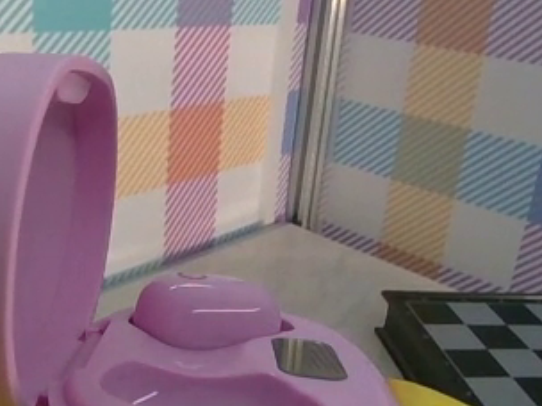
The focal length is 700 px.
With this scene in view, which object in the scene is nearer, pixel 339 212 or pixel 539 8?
pixel 539 8

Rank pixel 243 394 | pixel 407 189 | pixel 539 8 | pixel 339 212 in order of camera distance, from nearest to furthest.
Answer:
pixel 243 394, pixel 539 8, pixel 407 189, pixel 339 212

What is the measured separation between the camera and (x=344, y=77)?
3.049ft

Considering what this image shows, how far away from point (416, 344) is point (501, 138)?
12.77 inches

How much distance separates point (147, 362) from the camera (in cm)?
7.9

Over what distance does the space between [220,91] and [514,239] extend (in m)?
0.383

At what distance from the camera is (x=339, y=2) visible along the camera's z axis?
0.890m

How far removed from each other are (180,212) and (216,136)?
0.329 ft

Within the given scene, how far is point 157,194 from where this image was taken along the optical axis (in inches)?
30.44

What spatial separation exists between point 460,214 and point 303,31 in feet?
1.000

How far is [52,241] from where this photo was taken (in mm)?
97

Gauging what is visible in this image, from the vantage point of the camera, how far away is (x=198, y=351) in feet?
0.282

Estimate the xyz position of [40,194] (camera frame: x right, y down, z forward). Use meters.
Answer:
(-0.031, -0.001, 0.091)

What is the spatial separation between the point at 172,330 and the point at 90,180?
0.097ft

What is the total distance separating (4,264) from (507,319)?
0.654m

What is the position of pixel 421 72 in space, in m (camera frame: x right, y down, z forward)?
(0.183, -0.161, 0.863)

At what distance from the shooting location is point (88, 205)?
0.104 meters

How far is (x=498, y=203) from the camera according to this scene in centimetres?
83.9

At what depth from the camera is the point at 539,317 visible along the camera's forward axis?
66.8 centimetres

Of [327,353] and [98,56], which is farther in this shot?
[98,56]

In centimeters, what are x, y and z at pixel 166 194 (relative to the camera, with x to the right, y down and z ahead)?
(-11.8, -1.0, 78.4)

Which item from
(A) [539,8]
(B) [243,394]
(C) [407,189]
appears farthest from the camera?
(C) [407,189]

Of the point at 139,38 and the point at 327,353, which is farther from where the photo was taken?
the point at 139,38
